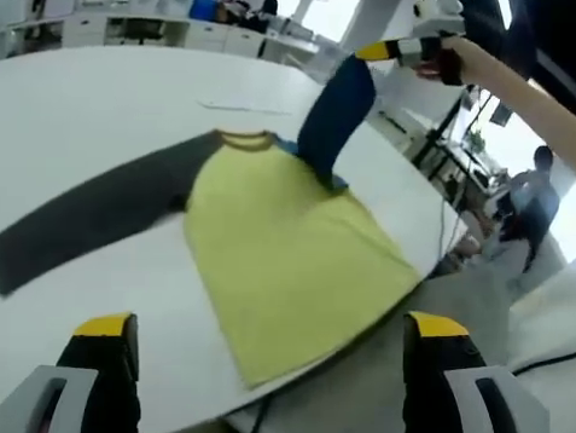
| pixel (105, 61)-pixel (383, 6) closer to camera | Pixel (105, 61). |
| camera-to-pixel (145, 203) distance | 308mm. |
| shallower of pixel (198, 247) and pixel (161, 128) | Pixel (198, 247). |
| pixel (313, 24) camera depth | 5153mm. |
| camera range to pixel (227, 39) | 2008mm. |
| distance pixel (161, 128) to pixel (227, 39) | 2230mm. |
